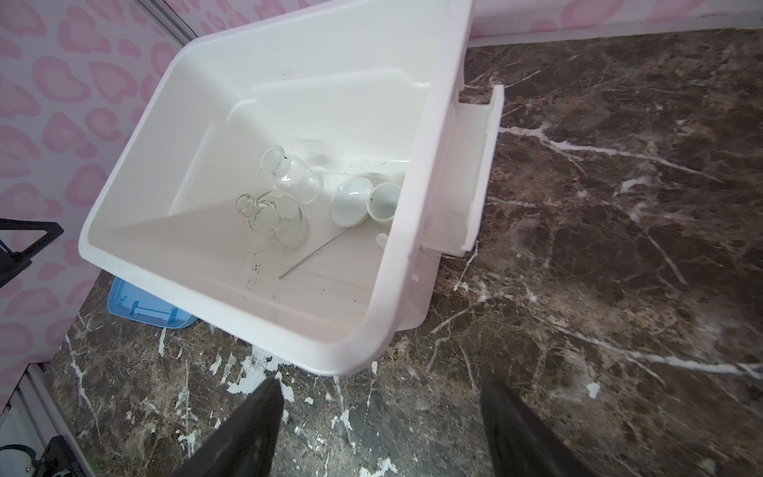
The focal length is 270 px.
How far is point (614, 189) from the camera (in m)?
0.248
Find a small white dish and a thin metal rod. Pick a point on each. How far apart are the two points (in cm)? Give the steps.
Small white dish: at (348, 209), depth: about 34.1 cm
Thin metal rod: at (319, 249), depth: about 35.2 cm
Difference in the image plane: about 6.2 cm
Depth difference = 35.2 - 34.1 = 1.1 cm
Straight-line distance = sqrt(difference in the image plane^2 + depth difference^2) = sqrt(6.2^2 + 1.1^2) = 6.3 cm
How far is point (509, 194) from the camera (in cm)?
28.3
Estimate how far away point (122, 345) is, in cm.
45.2
